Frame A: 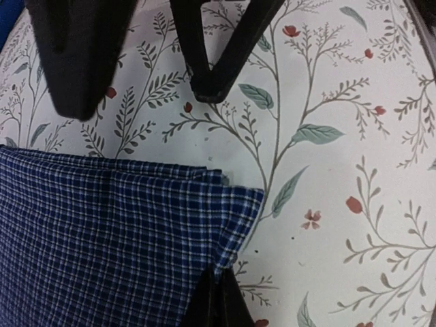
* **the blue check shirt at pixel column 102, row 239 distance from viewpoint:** 11.0 centimetres.
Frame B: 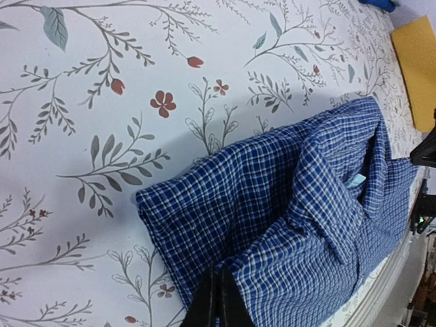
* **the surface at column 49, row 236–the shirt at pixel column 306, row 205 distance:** 15.9 centimetres.
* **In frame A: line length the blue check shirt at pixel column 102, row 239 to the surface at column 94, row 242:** 0.6 centimetres.
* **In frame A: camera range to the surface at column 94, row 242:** 11.0 centimetres.
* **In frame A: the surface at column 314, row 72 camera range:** 12.8 centimetres.
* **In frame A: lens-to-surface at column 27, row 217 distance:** 11.8 centimetres.
